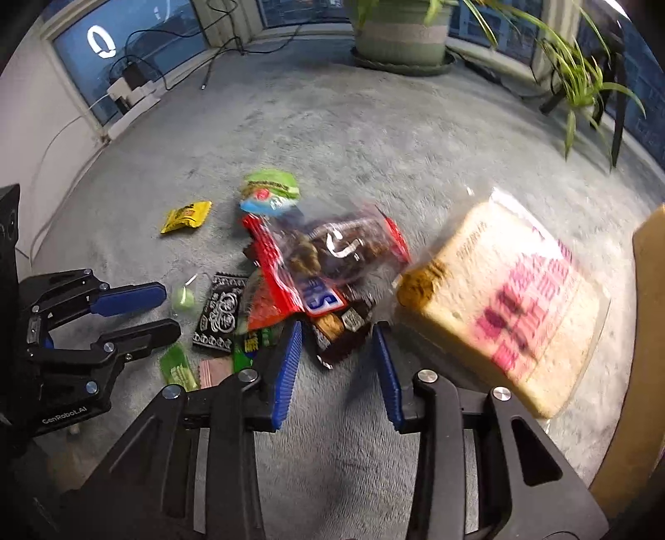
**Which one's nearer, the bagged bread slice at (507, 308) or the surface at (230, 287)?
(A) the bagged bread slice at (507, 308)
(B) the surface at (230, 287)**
A

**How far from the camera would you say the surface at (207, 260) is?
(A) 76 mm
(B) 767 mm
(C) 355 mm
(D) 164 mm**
D

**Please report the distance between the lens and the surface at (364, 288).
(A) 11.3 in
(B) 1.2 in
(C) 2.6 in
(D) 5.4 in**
D

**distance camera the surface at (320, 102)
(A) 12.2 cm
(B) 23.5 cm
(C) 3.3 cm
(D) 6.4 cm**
B

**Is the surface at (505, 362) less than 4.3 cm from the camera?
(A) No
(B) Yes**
A

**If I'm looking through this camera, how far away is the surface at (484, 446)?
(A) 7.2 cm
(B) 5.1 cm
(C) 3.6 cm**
B

